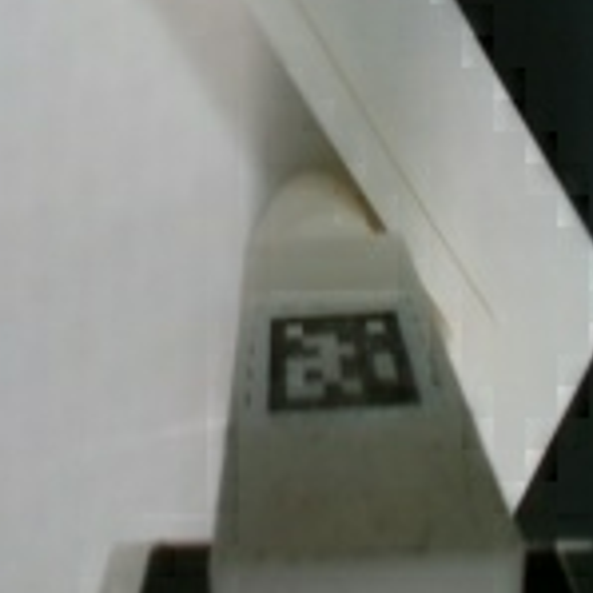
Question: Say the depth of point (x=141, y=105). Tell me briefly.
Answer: Looking through the camera, point (x=141, y=105) is about 14.4 cm away.

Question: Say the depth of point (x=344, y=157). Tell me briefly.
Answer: Looking through the camera, point (x=344, y=157) is about 12.4 cm away.

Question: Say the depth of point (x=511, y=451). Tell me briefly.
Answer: Looking through the camera, point (x=511, y=451) is about 13.6 cm away.

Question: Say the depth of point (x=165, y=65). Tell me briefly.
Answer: Looking through the camera, point (x=165, y=65) is about 14.3 cm away.

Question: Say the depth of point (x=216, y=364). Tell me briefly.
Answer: Looking through the camera, point (x=216, y=364) is about 15.5 cm away.

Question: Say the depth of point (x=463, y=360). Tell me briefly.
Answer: Looking through the camera, point (x=463, y=360) is about 13.2 cm away.

